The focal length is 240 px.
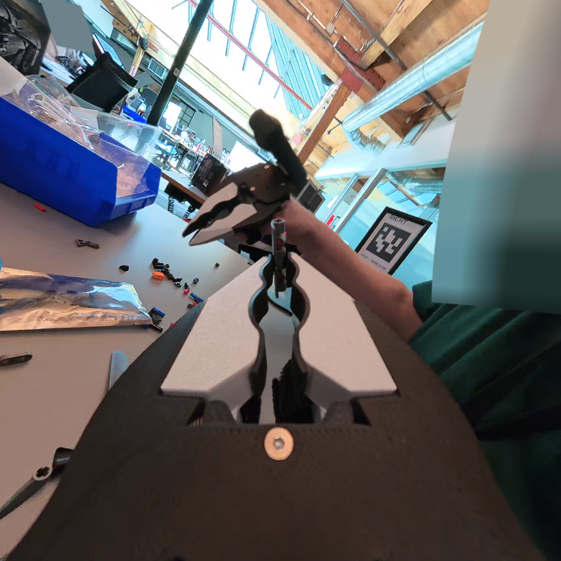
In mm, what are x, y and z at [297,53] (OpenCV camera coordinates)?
(319, -4240, 4387)

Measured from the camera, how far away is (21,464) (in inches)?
4.89

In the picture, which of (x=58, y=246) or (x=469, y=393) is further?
(x=58, y=246)

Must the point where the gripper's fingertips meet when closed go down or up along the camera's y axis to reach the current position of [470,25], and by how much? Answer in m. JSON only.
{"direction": "up", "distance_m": 2.050}

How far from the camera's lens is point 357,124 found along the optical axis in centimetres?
364.2

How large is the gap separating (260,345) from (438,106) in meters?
4.13

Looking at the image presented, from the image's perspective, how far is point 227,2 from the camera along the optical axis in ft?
15.03

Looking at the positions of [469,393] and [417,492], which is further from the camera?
[469,393]

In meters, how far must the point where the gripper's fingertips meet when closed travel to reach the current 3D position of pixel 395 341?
0.09

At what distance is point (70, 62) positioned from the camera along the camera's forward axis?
2.41m

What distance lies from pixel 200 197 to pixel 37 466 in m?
1.63

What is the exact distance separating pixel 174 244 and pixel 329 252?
311 mm

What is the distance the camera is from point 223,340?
0.08 metres

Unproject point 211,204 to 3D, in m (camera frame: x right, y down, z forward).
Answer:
(-0.095, -0.104, 0.324)

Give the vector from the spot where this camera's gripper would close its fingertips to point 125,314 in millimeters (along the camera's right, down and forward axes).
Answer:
(-158, 50, 87)

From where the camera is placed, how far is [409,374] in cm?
6.7

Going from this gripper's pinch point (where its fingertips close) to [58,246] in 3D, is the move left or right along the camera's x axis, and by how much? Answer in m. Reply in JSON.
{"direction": "left", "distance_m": 0.262}

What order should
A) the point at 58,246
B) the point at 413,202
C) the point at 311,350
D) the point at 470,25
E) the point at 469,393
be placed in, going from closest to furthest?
1. the point at 311,350
2. the point at 469,393
3. the point at 58,246
4. the point at 470,25
5. the point at 413,202

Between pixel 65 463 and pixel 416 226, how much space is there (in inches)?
44.57

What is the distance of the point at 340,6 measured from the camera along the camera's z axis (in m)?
3.10

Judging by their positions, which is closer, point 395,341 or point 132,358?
point 395,341

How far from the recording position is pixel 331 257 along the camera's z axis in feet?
1.30

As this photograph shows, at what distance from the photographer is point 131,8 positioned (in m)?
4.78

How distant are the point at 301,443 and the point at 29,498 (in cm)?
16.3

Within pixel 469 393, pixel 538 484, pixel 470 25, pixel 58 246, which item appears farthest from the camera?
pixel 470 25

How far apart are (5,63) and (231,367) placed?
47.6cm

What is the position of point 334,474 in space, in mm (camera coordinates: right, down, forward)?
(10, 37, 45)
